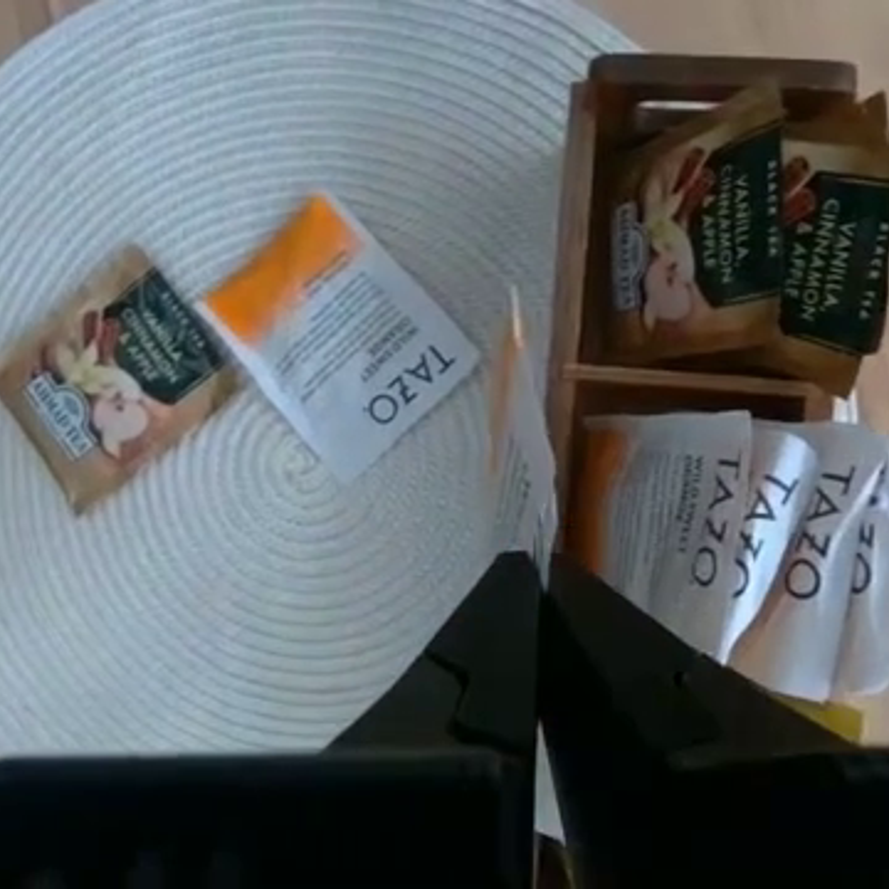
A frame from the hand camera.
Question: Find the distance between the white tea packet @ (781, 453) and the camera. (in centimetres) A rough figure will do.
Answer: 19

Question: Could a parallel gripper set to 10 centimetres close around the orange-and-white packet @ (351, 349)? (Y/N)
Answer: Y

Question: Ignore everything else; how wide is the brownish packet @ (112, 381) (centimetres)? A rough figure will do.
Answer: 8

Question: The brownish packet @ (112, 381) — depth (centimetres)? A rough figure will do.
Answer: 28

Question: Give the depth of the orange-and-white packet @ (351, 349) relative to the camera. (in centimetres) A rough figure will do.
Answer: 28

